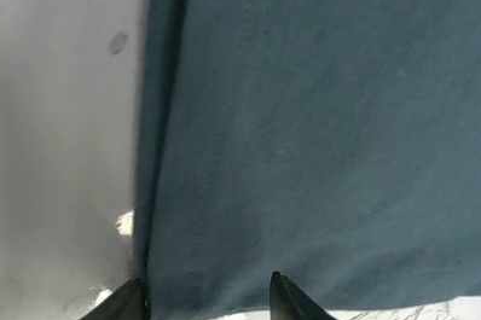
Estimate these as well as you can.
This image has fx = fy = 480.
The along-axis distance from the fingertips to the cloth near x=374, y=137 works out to 3.4cm.
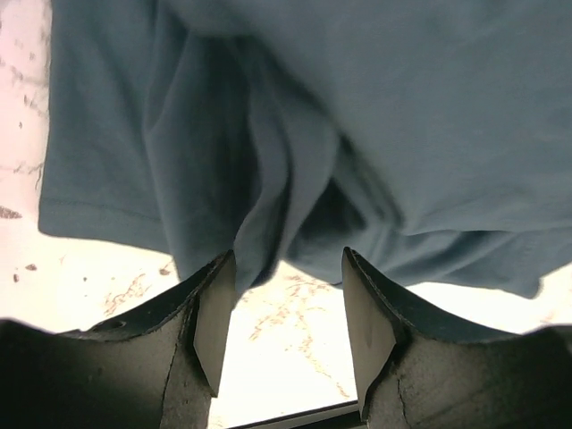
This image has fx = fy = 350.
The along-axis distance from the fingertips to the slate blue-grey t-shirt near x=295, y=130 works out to 5.4cm.
